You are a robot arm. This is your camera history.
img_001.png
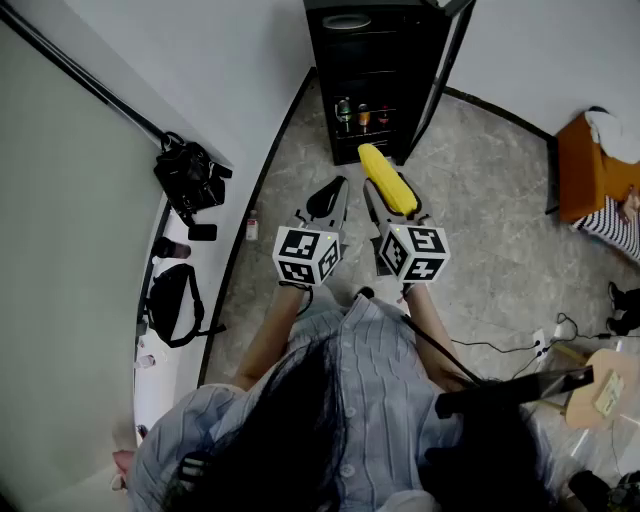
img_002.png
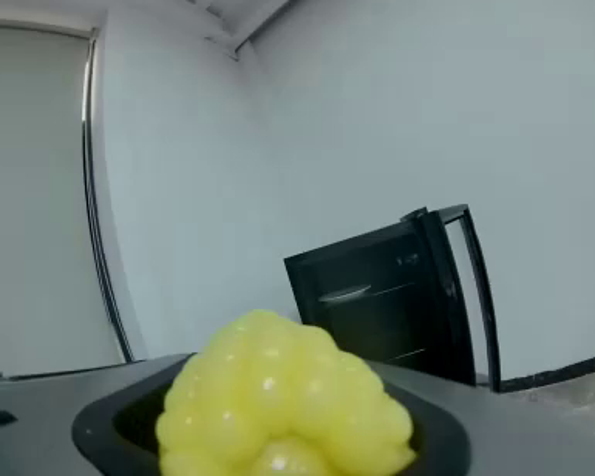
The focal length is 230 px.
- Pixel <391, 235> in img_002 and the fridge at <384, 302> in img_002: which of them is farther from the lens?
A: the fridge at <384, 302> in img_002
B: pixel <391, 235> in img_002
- A
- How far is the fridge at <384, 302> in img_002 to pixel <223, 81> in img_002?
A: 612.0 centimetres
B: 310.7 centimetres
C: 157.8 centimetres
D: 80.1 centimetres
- C
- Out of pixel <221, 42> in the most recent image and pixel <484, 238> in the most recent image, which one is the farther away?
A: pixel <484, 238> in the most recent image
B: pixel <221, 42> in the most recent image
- B
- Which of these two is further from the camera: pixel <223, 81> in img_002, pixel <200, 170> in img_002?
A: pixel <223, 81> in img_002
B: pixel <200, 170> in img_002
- A
